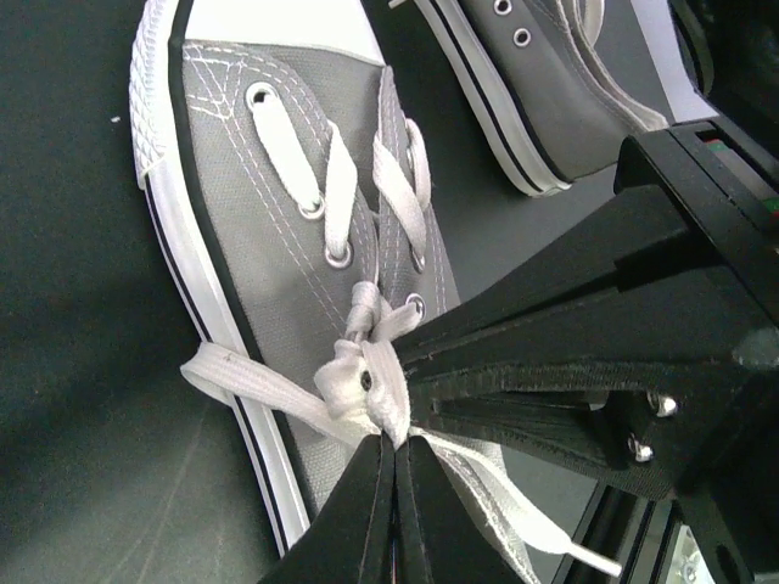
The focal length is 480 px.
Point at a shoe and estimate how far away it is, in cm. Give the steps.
Position in the image: (542, 94)
Edges: (471, 104), (594, 41)
Apparent size = √((594 − 471)² + (104 − 41)²) = 138 px
Actual size ≈ 6.8 cm
Distance from the camera = focal length × actual size ÷ apparent size = 480 × 6.8 ÷ 138 = 23.7 cm
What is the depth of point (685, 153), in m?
0.11
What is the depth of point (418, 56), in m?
0.24
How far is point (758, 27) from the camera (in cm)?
8.2
